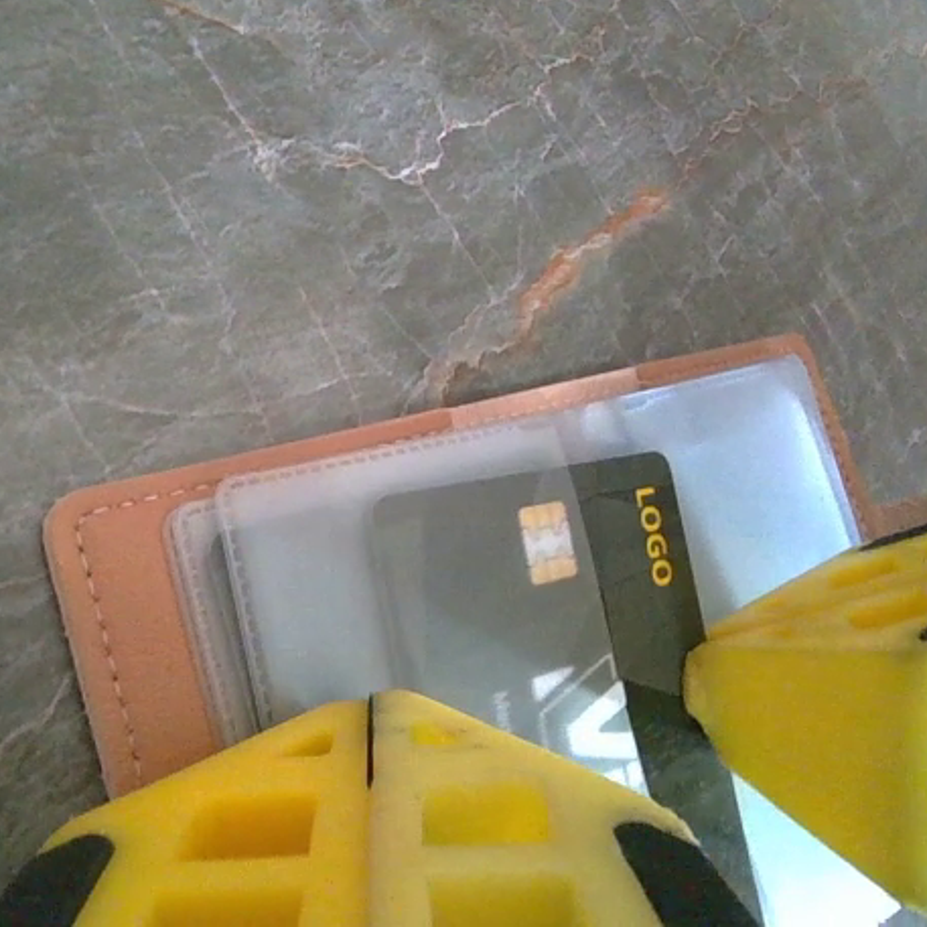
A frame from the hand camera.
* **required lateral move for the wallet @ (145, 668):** left
